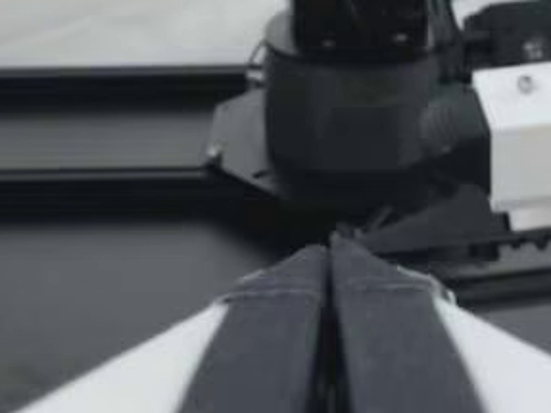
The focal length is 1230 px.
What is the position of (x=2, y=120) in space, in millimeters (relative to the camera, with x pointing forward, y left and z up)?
(894, 195, 62)

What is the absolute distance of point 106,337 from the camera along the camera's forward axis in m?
0.65

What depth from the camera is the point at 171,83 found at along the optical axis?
0.92m

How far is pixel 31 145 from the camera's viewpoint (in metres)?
0.86

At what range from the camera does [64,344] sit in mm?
651

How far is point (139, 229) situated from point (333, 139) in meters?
0.13

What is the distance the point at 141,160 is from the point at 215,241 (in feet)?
0.40

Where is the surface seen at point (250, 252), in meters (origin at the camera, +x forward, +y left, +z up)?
(0.718, 0.014, -0.027)

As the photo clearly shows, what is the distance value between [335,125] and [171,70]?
243mm

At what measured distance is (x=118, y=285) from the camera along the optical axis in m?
0.70

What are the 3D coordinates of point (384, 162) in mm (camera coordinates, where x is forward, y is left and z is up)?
(731, -65, 26)

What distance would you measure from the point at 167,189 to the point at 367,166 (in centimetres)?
13.3

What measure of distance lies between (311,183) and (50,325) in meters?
0.18

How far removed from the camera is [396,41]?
703mm

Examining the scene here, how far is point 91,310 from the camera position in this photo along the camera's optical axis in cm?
67.8

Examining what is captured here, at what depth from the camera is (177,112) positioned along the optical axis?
2.918ft

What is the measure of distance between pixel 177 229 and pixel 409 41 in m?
0.18

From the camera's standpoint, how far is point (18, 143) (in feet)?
2.82
